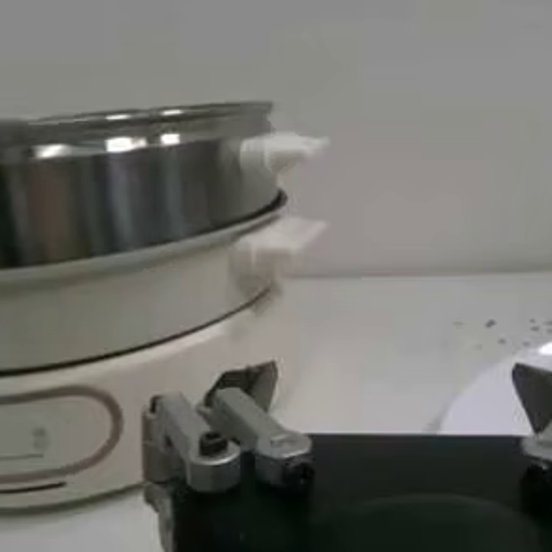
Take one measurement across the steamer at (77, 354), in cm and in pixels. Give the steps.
True size ~ 21.7 cm
Opposite edges: (59, 117), (88, 500)
Size in pixels = sqrt((88 - 59)**2 + (500 - 117)**2) = 384 px
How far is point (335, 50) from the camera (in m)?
0.699
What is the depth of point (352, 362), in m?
0.555
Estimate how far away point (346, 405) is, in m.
0.479
